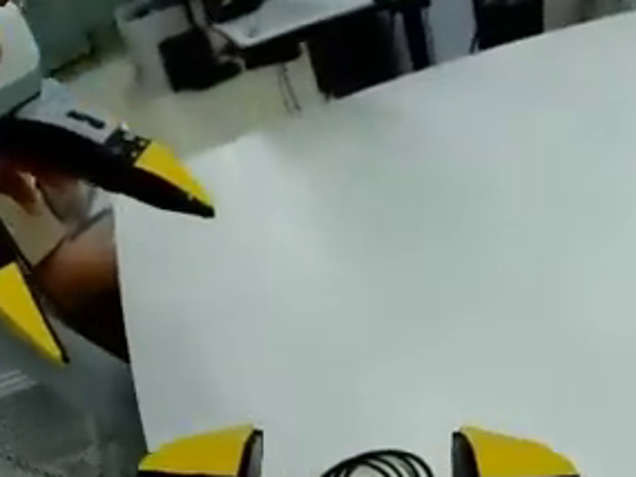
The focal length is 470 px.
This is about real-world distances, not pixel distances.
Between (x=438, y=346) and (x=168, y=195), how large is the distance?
6.58 inches

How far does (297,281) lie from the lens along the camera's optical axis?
1.080 feet

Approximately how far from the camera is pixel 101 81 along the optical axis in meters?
3.60

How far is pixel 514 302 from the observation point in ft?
0.88

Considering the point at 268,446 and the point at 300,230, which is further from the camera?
the point at 300,230

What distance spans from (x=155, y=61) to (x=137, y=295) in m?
3.37

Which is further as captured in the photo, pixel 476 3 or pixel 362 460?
pixel 476 3

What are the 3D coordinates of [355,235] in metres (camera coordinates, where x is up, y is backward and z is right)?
(0.002, -0.357, 0.029)

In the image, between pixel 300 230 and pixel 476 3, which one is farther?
pixel 476 3

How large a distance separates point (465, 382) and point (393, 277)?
97 millimetres

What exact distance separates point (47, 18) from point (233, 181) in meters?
4.46

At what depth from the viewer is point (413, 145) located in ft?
1.48

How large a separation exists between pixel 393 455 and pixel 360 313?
102mm

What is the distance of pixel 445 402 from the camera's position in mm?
228

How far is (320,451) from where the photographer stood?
0.729ft

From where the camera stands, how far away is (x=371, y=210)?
0.38m

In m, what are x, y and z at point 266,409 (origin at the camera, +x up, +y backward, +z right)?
(-0.095, -0.250, -0.029)

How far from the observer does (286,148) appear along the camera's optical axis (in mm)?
509

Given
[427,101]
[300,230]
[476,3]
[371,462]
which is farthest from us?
[476,3]

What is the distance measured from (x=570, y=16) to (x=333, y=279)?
7.645 feet

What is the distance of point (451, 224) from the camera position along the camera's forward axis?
0.34 meters

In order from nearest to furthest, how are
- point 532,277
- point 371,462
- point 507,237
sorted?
point 371,462 < point 532,277 < point 507,237

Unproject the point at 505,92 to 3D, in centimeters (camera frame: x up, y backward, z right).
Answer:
(17.3, -51.4, 22.3)
